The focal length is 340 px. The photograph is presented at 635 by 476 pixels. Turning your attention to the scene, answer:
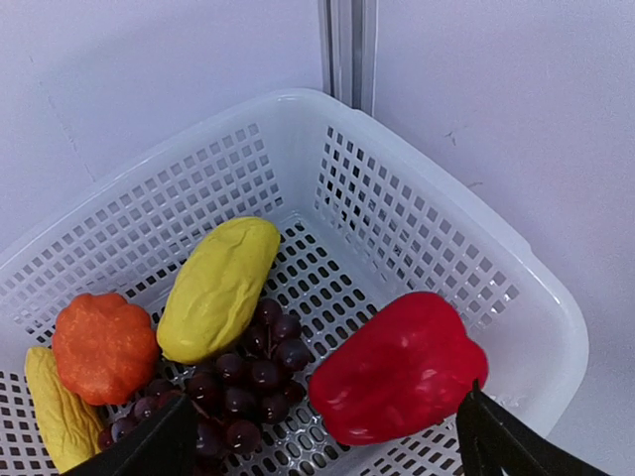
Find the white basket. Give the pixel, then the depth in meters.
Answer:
(298, 105), 0.233 meters

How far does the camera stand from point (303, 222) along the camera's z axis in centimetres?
29.2

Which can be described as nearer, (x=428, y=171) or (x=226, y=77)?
(x=428, y=171)

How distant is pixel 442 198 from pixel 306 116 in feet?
0.388

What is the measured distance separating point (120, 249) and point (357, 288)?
18.3cm

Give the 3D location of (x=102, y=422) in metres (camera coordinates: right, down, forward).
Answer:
(-0.161, 0.137, 0.184)

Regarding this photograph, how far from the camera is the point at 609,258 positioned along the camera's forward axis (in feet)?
0.370

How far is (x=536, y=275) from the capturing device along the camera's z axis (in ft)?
0.462

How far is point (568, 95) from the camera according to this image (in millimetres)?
106

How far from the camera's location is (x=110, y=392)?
167mm

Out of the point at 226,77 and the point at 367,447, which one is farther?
the point at 226,77

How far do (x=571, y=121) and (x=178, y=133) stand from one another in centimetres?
23.3

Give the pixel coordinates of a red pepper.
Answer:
(398,366)

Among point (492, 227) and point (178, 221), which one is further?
point (178, 221)

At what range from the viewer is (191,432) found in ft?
0.275

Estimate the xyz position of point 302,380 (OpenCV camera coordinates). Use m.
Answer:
(-0.013, 0.095, 0.208)

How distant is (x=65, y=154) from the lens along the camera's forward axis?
0.185 metres

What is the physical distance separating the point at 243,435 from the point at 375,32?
0.865 feet

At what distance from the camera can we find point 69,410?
16.4 centimetres
